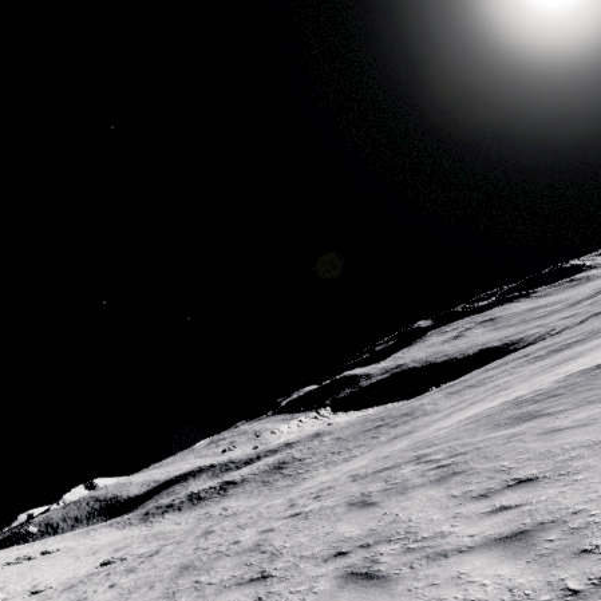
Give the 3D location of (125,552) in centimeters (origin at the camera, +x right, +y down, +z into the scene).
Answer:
(-1475, 2131, 3278)

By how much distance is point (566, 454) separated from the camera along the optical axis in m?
6.57

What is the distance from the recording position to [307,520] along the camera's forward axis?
891 cm

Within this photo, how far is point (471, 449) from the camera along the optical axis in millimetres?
10181

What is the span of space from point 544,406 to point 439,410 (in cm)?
3864

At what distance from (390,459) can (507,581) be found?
1201 cm

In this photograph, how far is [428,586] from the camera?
372 cm

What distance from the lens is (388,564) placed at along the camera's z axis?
4773 millimetres

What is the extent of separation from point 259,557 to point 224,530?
21.0 feet

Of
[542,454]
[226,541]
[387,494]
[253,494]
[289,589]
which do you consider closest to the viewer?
[289,589]

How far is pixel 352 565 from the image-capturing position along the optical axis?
524cm

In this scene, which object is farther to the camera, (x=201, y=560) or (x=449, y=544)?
(x=201, y=560)

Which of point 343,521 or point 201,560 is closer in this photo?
point 343,521

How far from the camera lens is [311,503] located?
11204 mm

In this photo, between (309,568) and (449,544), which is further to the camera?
(309,568)

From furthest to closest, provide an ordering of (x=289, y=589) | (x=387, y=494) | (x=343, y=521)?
1. (x=387, y=494)
2. (x=343, y=521)
3. (x=289, y=589)

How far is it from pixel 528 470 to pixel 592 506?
2.68 metres

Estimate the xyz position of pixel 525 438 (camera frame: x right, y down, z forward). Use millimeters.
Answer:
(4619, 2957, 9001)

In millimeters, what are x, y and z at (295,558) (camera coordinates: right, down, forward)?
(-101, 4205, 6485)

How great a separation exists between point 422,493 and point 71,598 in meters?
9.47

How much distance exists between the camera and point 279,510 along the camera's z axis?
12.6 meters

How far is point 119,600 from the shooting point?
7957 millimetres

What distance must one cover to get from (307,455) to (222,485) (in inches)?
562
